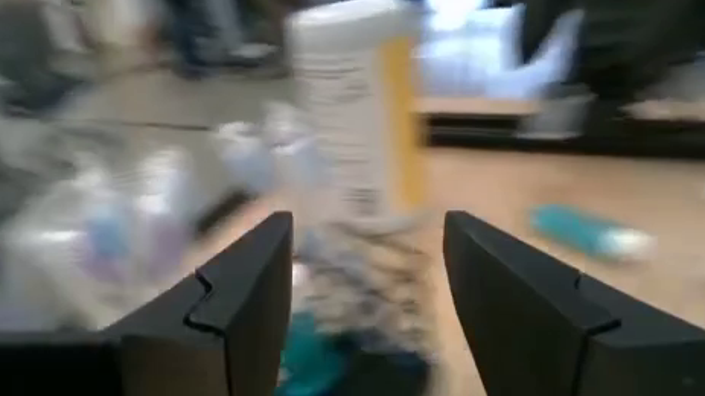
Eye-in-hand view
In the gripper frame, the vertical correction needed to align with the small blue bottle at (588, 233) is 153 mm down.
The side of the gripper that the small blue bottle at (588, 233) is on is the right.
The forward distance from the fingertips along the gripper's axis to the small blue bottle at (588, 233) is 258 mm.
